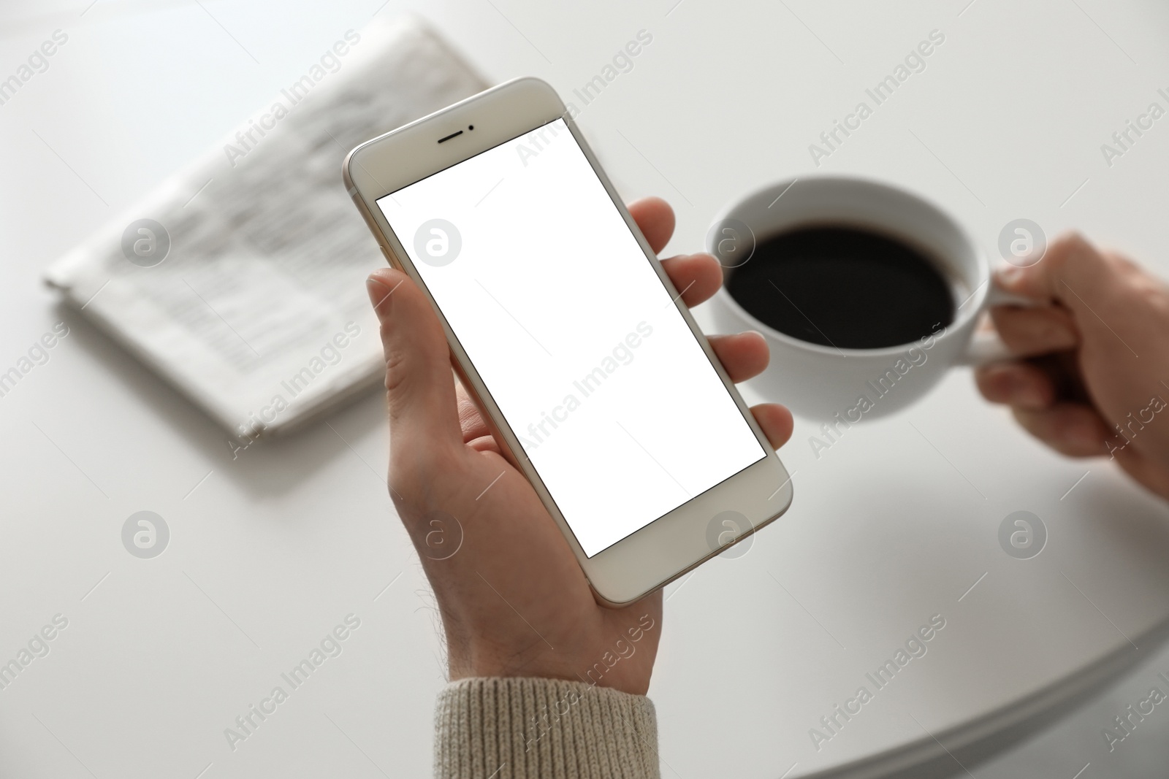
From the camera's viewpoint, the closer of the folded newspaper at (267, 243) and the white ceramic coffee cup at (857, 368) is the white ceramic coffee cup.
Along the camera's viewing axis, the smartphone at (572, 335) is 409mm out.
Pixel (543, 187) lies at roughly 413mm from the camera.
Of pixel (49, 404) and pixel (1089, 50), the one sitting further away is pixel (1089, 50).
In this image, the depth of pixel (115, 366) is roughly 450mm.
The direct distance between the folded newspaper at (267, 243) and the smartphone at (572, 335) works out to 136mm.
